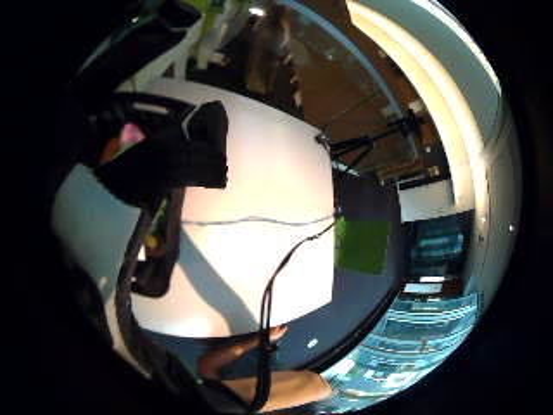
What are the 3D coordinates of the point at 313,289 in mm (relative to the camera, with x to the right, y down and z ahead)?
(130, 358, 444)

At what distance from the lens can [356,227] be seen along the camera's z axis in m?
0.959

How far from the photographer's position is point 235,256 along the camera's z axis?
0.321 m

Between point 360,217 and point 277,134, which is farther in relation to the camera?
point 360,217

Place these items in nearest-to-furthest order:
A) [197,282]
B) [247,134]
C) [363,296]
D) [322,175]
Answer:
[197,282] < [247,134] < [322,175] < [363,296]

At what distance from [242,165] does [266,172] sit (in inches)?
3.13

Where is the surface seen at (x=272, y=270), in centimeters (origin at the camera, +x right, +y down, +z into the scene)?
(-2.7, 21.9, 37.0)

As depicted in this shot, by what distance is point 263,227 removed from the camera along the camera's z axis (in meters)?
0.375

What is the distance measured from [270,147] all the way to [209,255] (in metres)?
0.372

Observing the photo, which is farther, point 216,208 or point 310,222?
point 310,222

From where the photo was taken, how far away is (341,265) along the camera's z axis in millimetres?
892

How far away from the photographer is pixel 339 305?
1.522 metres

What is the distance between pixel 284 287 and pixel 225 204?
32.6 cm

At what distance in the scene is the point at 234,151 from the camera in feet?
1.161

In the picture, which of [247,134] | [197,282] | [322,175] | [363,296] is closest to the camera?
[197,282]

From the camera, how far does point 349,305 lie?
64.34 inches

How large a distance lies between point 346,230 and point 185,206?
3.625ft

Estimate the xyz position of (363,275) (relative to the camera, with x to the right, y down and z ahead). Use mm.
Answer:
(1535, 1415, 1931)

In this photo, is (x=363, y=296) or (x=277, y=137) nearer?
(x=277, y=137)

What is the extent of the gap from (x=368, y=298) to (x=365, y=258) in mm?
2378

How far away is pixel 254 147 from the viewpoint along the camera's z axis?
39.2 centimetres

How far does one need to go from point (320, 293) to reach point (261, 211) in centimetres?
43.1

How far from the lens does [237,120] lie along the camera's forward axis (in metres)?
0.369
